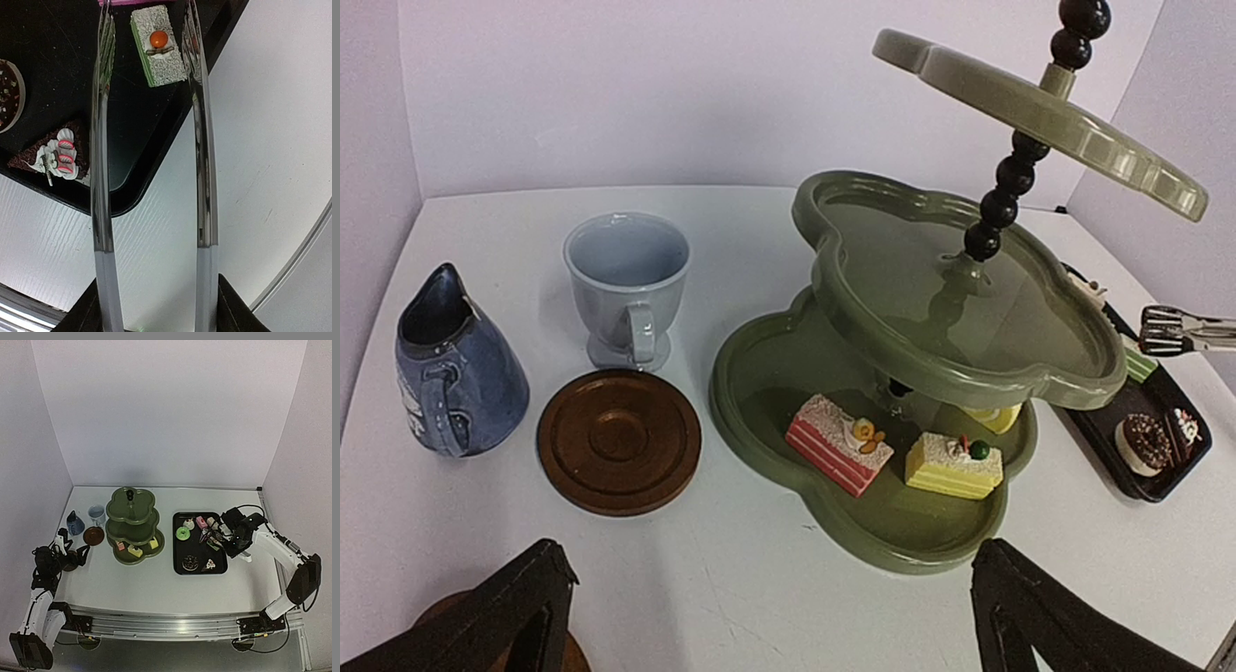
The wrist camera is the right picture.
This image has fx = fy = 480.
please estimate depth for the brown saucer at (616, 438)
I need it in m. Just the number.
0.295
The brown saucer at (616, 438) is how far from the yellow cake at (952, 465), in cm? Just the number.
22.5
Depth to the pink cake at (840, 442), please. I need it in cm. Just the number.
29.4
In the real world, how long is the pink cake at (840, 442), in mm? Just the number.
66
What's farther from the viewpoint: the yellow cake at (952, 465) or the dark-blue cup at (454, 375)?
yellow cake
